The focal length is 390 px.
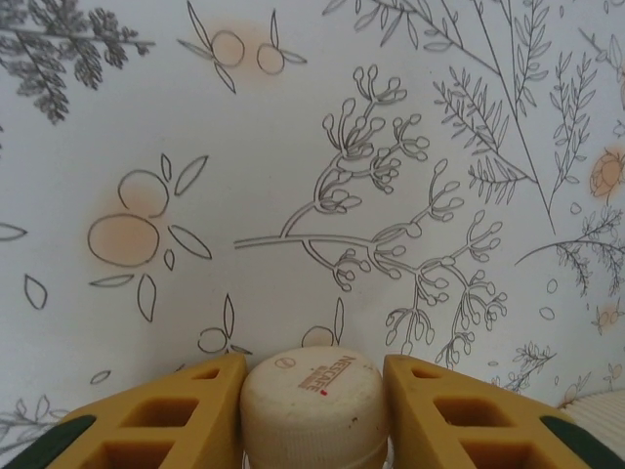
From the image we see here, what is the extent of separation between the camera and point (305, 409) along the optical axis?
0.07 metres

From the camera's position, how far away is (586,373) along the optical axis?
17.5 centimetres

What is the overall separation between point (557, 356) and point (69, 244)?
0.18 m

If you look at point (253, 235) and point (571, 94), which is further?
point (571, 94)

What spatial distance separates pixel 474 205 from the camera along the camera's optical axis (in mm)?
118

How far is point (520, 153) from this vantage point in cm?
12.2

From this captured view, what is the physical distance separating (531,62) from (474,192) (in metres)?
0.04

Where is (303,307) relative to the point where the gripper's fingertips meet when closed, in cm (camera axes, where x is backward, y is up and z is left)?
(-0.5, 1.5, 0.3)

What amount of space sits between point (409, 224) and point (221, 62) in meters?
0.06

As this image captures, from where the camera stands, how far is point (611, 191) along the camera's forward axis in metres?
0.15

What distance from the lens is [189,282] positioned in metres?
0.08

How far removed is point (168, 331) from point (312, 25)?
74mm

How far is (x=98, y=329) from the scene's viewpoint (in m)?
0.08

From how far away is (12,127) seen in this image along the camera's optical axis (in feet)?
0.21

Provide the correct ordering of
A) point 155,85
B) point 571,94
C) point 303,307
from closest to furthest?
point 155,85 < point 303,307 < point 571,94

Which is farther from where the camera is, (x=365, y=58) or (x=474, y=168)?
(x=474, y=168)

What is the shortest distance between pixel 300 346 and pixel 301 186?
4.2cm

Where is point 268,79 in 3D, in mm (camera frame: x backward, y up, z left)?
(-82, 33, 10)

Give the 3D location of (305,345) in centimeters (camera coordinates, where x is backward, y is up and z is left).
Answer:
(-10.1, -2.9, 0.2)

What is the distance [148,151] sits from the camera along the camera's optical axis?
0.245 ft

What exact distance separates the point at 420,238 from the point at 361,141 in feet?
0.11

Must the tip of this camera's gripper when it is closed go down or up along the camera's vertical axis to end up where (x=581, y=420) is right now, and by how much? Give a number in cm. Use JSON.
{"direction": "down", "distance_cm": 4.5}

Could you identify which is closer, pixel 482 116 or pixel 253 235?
pixel 253 235

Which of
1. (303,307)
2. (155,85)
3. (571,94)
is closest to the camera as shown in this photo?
(155,85)

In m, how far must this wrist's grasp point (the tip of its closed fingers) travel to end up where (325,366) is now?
0.009

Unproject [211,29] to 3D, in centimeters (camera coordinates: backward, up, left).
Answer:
(-7.5, 4.0, 2.0)

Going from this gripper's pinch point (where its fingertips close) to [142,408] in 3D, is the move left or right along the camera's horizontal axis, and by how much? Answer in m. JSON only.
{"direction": "left", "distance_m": 0.032}
